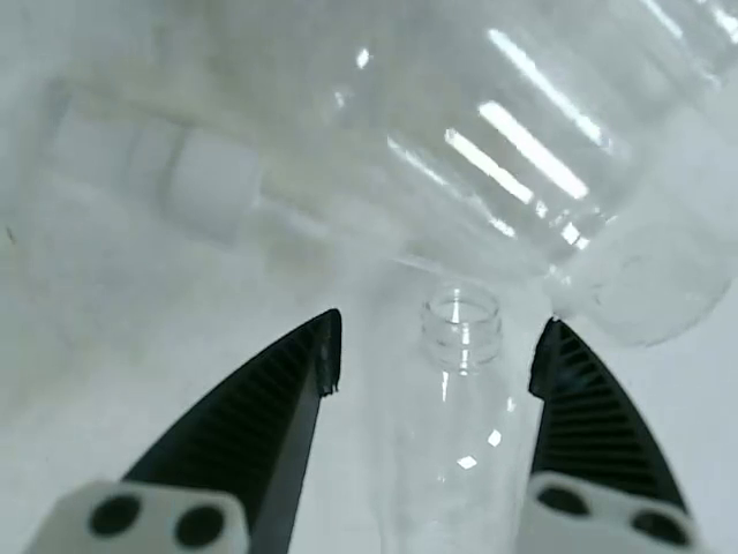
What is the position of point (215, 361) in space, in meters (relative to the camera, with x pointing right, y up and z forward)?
(-0.047, -0.024, 0.148)

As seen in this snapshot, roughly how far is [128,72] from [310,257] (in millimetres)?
59

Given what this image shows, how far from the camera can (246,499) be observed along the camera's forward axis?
82mm

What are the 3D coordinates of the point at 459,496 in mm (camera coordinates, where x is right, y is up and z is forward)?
(29, -80, 190)

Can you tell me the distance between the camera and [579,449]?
0.306ft

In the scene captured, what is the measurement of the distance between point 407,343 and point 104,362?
0.278ft

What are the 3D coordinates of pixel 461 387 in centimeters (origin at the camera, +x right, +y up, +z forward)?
(2.6, -3.6, 16.9)

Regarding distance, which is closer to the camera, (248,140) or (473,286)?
(248,140)

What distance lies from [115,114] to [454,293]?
0.098 metres

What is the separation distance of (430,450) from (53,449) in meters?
0.115

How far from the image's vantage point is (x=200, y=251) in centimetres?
13.3

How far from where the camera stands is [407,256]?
0.478ft

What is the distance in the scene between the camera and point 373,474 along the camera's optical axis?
17.8cm

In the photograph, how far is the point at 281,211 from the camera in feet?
0.436

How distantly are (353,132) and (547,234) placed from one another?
0.212 feet

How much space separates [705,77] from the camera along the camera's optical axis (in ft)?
0.460

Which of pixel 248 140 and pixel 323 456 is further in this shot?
pixel 323 456

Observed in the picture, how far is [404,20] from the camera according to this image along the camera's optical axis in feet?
0.392

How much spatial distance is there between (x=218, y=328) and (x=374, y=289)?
0.044 m

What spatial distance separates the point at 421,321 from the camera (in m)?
0.156

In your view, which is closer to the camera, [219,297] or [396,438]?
[219,297]
